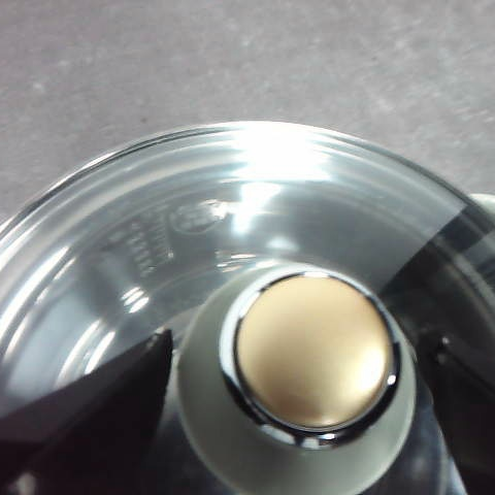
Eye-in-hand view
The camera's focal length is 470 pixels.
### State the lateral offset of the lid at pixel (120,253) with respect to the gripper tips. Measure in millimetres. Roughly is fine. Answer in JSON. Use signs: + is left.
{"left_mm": 81}

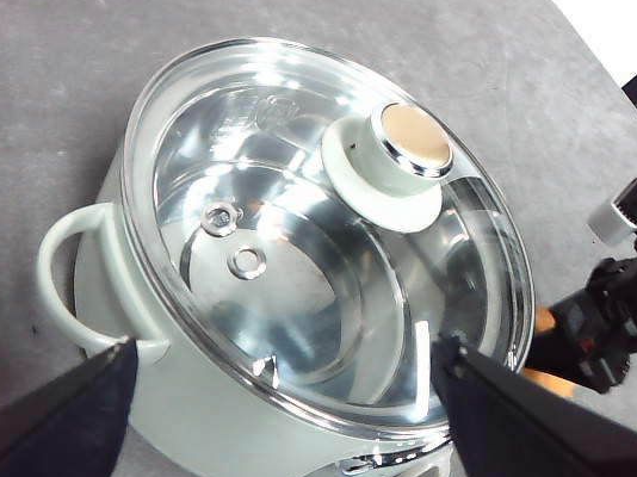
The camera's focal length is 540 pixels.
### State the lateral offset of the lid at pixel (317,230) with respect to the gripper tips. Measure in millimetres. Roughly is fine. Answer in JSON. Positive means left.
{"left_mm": -24}

